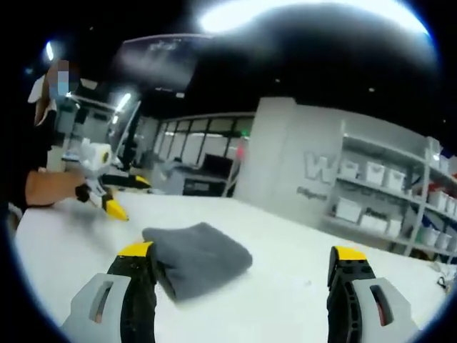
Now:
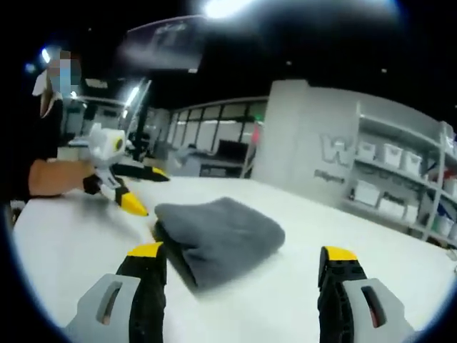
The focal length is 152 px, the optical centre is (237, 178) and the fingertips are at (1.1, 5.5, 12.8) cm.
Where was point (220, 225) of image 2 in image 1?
[197, 248]
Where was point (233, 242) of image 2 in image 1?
[206, 264]
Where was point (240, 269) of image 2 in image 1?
[212, 286]
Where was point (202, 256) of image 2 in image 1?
[180, 274]
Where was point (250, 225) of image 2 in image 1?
[223, 250]
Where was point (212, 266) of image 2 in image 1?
[189, 283]
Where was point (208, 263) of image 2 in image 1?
[186, 280]
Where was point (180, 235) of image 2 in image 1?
[162, 255]
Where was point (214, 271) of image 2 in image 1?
[191, 286]
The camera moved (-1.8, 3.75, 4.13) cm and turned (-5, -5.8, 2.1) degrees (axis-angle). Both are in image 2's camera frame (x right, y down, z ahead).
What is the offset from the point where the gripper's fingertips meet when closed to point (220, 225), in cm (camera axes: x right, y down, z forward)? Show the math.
Match in image 1: (197, 248)
Lens distortion: small
With the camera's turn undone = (197, 248) rotated by (5, 5.8, -2.1) degrees = (216, 232)
Parallax in y = 232 - 225 = 7 px, too small to triangulate
Depth ≈ 23.5 cm
Right of the camera ≈ -2.8 cm
Down from the camera ≈ 7.6 cm
From the fingertips = (right, down, depth) - fingertips = (-2.8, 7.6, 23.5) - (1.1, 5.5, 12.8) = (-3.9, 2.1, 10.7) cm
Would the fingertips close on that exact spot? no
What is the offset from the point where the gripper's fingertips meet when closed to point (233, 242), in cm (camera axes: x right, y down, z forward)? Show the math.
Match in image 1: (206, 264)
Lens distortion: too large to triangulate
Depth ≈ 19.8 cm
Right of the camera ≈ -0.7 cm
Down from the camera ≈ 9.0 cm
From the fingertips = (right, down, depth) - fingertips = (-0.7, 9.0, 19.8) - (1.1, 5.5, 12.8) = (-1.8, 3.5, 7.0) cm
Would the fingertips close on that exact spot? no
